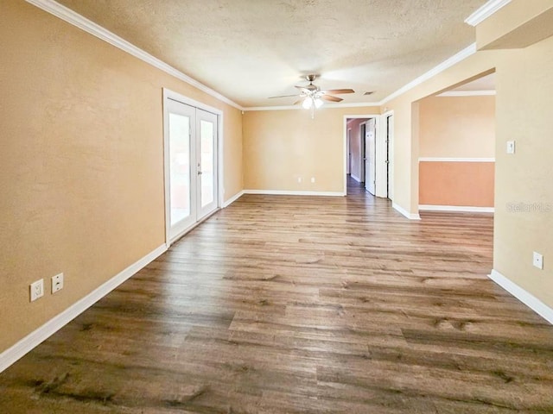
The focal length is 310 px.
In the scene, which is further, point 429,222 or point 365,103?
point 365,103

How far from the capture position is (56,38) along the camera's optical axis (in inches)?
90.4

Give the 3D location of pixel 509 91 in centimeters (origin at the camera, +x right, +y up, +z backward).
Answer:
(209, 103, -281)

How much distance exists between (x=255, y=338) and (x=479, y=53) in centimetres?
361

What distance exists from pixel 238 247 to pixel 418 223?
321 cm

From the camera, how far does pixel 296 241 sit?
14.8 feet

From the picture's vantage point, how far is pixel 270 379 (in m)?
1.77

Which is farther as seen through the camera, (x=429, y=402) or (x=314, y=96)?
(x=314, y=96)

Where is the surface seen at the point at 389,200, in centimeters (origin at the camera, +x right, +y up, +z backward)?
(277, 16, -771)

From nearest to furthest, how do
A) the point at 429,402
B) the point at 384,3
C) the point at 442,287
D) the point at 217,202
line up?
the point at 429,402 < the point at 384,3 < the point at 442,287 < the point at 217,202

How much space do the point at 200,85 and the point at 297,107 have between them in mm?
3631

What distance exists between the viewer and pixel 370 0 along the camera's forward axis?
242cm

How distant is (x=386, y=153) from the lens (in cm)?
784

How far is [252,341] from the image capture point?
2.14 metres

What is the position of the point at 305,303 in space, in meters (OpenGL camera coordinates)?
(0.25, -0.83, -2.69)

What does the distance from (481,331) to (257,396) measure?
65.5 inches

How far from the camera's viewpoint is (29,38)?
6.79 ft

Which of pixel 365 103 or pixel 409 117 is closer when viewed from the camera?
pixel 409 117

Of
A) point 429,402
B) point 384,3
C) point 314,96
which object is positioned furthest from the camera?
point 314,96

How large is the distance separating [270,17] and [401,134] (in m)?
4.35

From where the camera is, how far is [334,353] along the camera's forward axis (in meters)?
2.01

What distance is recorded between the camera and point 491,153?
20.5 ft

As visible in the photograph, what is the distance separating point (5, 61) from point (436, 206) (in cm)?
692
